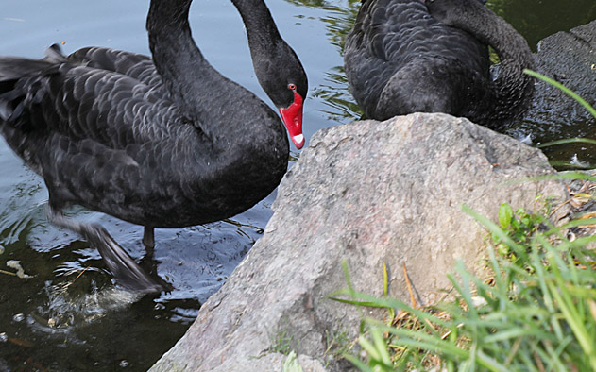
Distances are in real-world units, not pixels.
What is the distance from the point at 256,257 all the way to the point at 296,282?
0.37m

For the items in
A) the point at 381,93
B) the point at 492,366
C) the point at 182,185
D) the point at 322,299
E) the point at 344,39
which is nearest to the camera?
the point at 492,366

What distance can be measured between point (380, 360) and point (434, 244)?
109 centimetres

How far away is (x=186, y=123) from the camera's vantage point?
4.22 meters

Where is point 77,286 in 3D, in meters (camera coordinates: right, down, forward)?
(-1.16, 0.53, 4.44)

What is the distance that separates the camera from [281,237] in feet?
10.0

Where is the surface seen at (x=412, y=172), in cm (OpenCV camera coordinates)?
(39, -5, 293)

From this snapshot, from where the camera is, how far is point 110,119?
4288mm

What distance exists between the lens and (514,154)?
3090 mm

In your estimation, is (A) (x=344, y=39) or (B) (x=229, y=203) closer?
(B) (x=229, y=203)

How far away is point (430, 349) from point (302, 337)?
76cm

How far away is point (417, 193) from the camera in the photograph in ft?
9.47

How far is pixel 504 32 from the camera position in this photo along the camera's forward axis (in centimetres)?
528

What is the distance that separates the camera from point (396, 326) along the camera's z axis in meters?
2.58

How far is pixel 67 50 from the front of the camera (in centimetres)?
602

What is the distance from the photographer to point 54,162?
4544 millimetres

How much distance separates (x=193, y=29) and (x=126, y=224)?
1956 mm

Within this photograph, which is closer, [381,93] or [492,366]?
[492,366]

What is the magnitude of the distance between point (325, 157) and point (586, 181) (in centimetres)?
95

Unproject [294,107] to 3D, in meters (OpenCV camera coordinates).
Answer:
(-0.02, -0.39, 4.12)

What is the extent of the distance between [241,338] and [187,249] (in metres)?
2.18

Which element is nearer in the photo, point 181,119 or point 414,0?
point 181,119

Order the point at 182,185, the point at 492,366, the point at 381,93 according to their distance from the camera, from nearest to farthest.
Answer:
1. the point at 492,366
2. the point at 182,185
3. the point at 381,93
